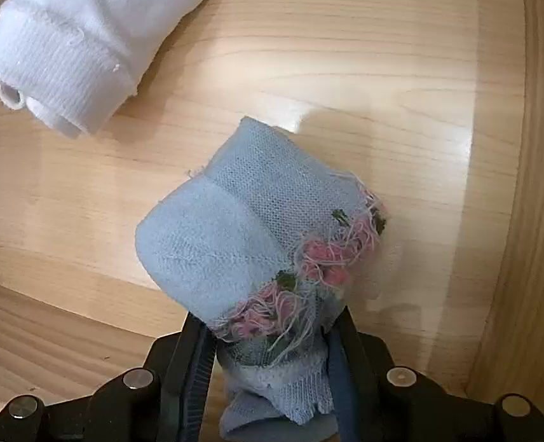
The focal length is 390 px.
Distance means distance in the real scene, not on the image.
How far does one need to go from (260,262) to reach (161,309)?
8.6 cm

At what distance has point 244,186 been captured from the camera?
93mm

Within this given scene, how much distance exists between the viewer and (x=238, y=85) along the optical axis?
134 mm

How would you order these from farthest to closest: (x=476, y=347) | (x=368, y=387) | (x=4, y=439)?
(x=476, y=347) → (x=368, y=387) → (x=4, y=439)

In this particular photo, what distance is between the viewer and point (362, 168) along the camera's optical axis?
13.0 centimetres

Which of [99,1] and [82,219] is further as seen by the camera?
[82,219]

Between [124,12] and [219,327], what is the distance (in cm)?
10.3

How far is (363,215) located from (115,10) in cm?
10.1

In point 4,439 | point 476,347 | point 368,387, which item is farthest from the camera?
point 476,347

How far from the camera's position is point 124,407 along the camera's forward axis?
66 millimetres

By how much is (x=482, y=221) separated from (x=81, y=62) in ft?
0.48

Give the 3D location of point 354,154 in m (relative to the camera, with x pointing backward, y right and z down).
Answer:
(-0.130, 0.028, -0.022)

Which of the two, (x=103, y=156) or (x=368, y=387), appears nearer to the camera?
(x=368, y=387)

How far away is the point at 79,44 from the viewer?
0.10m

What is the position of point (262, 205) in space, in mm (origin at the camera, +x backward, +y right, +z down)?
(-93, -2, -4)

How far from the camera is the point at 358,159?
0.427 feet

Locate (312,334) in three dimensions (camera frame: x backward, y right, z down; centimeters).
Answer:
(-9.7, 1.0, 2.9)

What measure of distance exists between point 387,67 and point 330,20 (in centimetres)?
2.6

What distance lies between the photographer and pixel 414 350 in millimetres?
139

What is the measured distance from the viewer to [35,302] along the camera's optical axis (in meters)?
0.18

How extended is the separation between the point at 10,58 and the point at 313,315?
121mm

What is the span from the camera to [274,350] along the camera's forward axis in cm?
9.4

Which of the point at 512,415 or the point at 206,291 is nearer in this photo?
the point at 512,415
